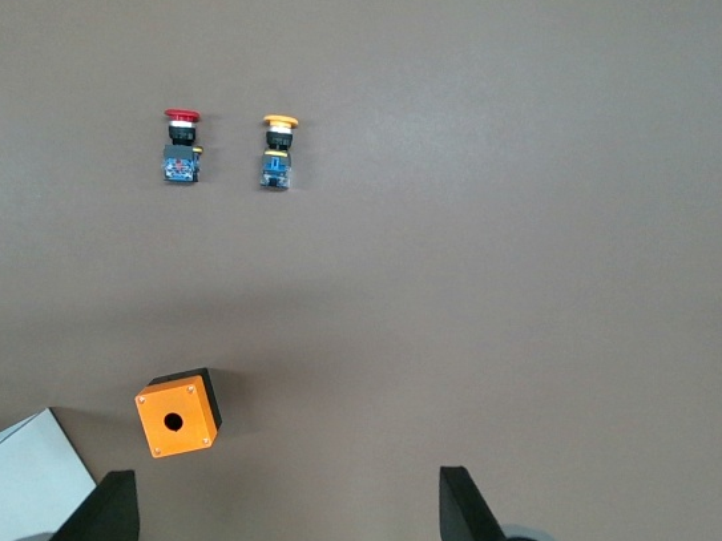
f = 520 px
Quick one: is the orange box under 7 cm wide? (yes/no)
No.
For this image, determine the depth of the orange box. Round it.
59 cm.
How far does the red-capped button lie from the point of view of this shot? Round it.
56 cm.
